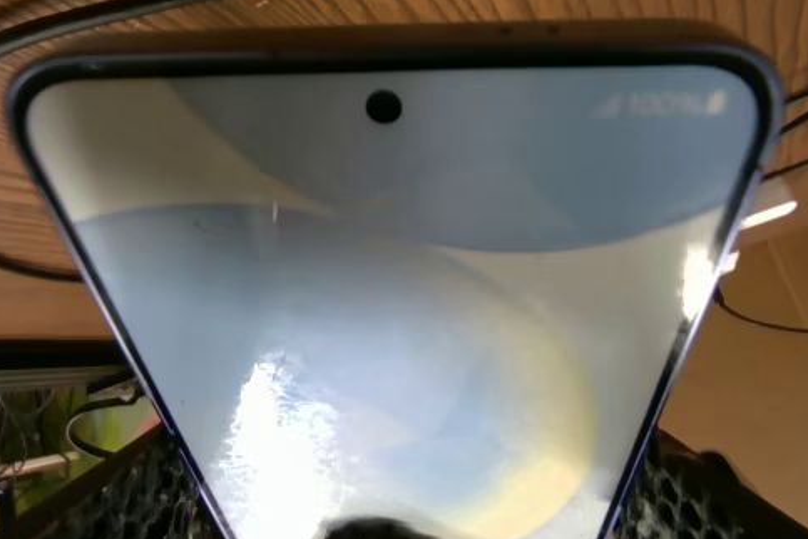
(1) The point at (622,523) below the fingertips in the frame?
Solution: Yes.
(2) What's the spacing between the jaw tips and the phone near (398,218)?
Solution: 1.9 inches.
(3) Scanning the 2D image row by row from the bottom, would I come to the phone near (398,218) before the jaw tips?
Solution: No.
